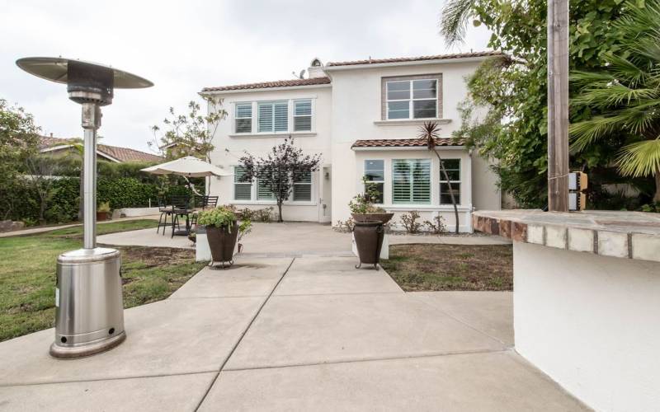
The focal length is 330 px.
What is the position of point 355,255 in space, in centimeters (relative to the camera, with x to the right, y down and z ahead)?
(58, 110, 738)

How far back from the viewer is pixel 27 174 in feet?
44.5

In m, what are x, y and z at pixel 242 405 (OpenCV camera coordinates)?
(-0.58, 1.33, 2.19)

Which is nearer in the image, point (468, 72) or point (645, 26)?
point (645, 26)

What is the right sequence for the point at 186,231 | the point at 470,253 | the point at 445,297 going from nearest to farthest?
1. the point at 445,297
2. the point at 470,253
3. the point at 186,231

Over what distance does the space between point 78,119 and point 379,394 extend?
12.6 ft

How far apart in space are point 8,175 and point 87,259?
13.2 meters

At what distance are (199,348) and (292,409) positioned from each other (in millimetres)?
1303

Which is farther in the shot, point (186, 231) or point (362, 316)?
point (186, 231)

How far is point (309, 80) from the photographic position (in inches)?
609

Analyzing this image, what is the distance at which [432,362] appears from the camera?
2.75 m

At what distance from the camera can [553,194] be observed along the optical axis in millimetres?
3012

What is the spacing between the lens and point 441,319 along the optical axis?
3.72 meters

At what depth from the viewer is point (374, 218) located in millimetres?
7363

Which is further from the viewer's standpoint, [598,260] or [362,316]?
[362,316]

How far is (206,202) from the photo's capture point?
37.8 feet

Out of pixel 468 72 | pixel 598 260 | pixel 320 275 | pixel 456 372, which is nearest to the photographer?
pixel 598 260

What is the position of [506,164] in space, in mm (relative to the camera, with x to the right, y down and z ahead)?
(3854, -907, 7184)

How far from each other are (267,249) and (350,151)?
6.67 metres

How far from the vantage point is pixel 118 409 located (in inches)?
85.1

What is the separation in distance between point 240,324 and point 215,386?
1.21 meters

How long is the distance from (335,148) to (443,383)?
1179 cm

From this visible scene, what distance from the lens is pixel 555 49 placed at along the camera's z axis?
3051 mm
